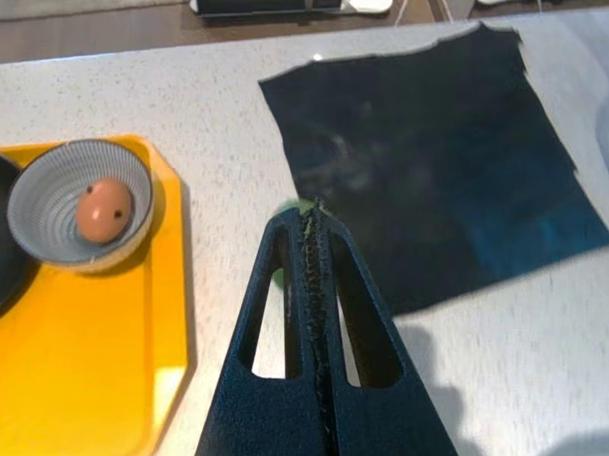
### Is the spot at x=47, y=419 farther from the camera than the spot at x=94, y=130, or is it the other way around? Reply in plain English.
The spot at x=94, y=130.

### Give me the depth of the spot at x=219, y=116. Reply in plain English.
It's 50.2 cm away.

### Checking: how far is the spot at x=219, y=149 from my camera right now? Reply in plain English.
Around 48.4 cm.

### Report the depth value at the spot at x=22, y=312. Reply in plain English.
It's about 40.6 cm away.

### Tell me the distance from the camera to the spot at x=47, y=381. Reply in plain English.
About 38.2 cm from the camera.

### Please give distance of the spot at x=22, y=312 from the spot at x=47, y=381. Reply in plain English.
My estimate is 6.4 cm.

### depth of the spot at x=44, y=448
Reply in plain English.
I'd estimate 36.0 cm.

